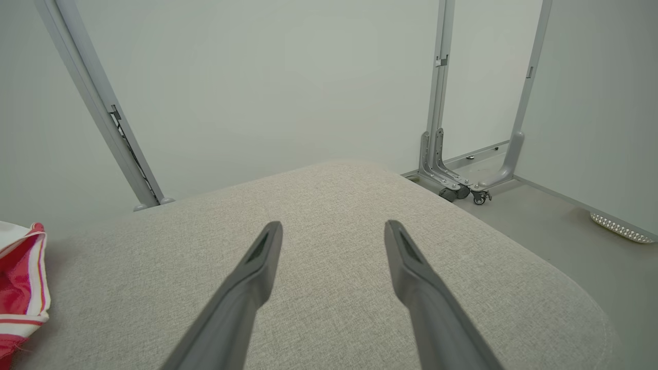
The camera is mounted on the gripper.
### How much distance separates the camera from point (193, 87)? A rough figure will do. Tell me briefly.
The distance between the lens and point (193, 87) is 64 cm.

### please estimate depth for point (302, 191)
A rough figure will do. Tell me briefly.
Along the camera's viewing axis, point (302, 191) is 41 cm out.

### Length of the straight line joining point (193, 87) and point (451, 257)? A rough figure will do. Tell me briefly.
distance from point (193, 87) to point (451, 257) is roughly 70 cm

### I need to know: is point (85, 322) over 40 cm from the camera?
no

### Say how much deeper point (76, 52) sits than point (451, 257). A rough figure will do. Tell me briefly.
The distance from the camera to point (76, 52) exceeds that to point (451, 257) by 26 cm.

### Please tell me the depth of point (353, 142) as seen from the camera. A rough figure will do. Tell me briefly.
The range from the camera to point (353, 142) is 90 cm.

